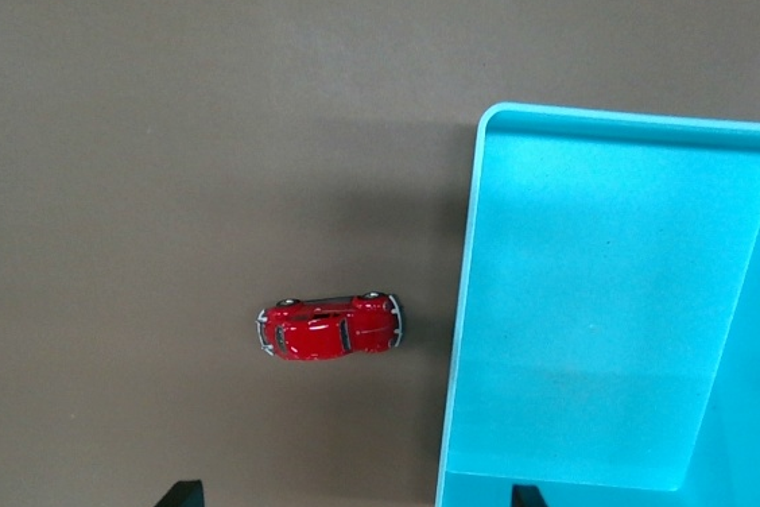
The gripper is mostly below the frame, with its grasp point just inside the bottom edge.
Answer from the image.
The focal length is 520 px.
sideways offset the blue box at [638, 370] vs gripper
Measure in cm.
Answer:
right by 21.4
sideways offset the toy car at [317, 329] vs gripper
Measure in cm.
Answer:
left by 4.7
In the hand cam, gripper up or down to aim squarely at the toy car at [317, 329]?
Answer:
up
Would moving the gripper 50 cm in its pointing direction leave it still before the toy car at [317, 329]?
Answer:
No.
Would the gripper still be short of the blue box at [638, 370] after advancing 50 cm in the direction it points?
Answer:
No.
